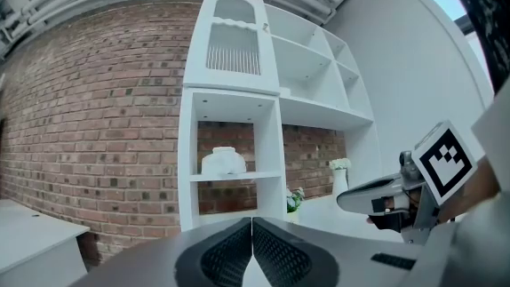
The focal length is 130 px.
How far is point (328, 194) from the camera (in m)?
0.839
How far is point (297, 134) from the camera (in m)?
0.805
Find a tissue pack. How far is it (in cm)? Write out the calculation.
Pixel: (221, 161)
Edges: (202, 160), (244, 160)
Span in the image = 244 - 202 = 42 px
Actual span: about 11.5 cm
Depth = focal length * actual span / span in the image = 130 * 11.5 / 42 = 35.6 cm
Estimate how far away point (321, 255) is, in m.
0.051
